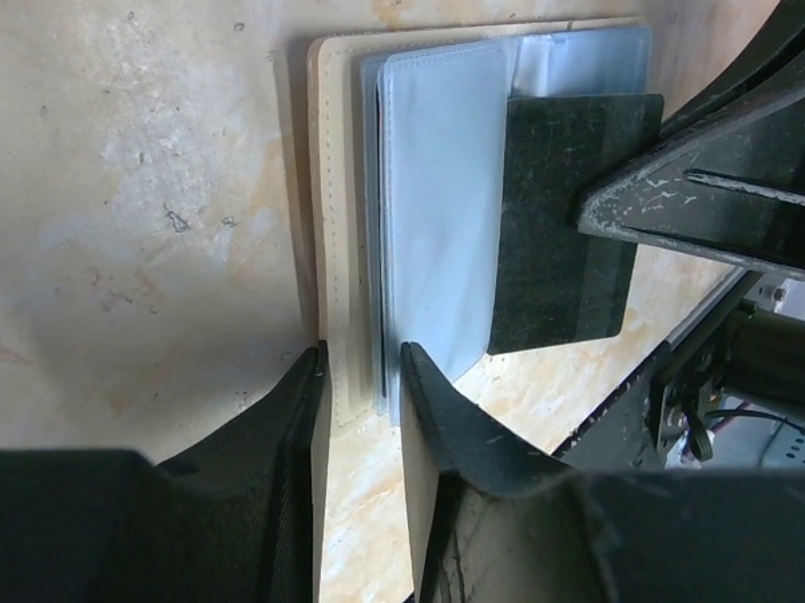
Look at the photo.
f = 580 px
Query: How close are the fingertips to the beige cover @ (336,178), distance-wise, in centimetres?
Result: Right now, the beige cover @ (336,178) is 4.6 centimetres from the gripper tips.
